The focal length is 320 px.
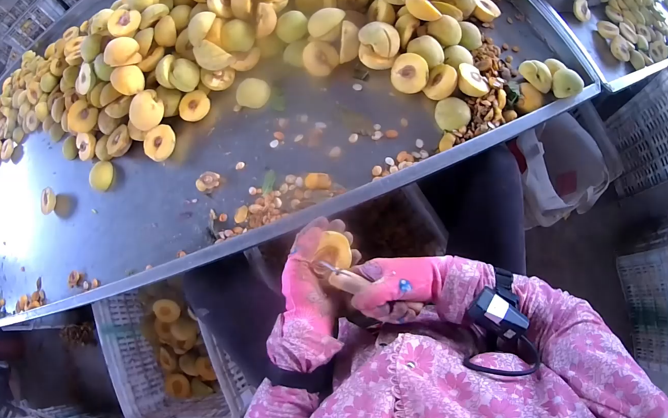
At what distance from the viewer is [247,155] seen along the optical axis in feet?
1.683

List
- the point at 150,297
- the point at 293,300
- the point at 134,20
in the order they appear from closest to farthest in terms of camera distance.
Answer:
the point at 293,300 < the point at 134,20 < the point at 150,297

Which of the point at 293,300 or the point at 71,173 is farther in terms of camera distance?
the point at 71,173

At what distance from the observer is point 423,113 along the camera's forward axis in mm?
493

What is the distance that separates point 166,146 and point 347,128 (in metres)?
0.327

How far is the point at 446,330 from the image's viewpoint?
36.1 cm

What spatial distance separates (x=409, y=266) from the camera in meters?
0.344

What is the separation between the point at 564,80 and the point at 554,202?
0.237m

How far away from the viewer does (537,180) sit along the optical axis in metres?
0.552

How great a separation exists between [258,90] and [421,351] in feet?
1.601

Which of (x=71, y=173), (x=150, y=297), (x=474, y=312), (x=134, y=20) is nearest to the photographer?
(x=474, y=312)

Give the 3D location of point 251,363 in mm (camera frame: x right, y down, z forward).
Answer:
(-126, 250, 449)

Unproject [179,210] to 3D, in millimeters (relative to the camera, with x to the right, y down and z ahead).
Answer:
(-271, 6, 508)

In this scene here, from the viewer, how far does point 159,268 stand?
434 millimetres

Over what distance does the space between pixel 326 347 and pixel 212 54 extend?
486 millimetres

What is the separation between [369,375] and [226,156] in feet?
1.364

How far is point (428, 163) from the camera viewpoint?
1.396 ft

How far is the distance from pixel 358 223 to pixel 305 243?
11.49 inches

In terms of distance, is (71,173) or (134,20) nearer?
(134,20)

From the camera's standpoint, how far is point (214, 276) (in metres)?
0.499

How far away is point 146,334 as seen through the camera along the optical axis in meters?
0.716

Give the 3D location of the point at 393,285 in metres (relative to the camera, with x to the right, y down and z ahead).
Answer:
(0.064, 0.083, 0.331)

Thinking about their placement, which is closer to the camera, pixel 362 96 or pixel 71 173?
pixel 362 96
